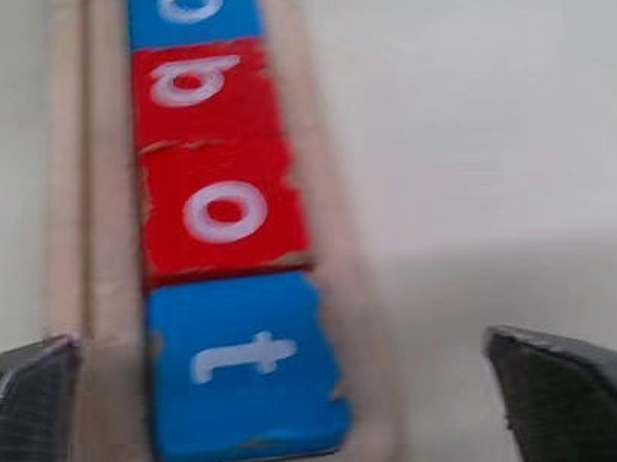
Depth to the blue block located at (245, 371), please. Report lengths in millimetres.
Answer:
101 millimetres.
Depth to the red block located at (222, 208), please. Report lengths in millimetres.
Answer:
116 millimetres.
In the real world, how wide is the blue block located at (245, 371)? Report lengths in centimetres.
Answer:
3.1 centimetres.
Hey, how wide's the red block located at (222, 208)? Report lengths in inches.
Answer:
1.2 inches.
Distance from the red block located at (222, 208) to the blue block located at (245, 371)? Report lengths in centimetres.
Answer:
3.4 centimetres.
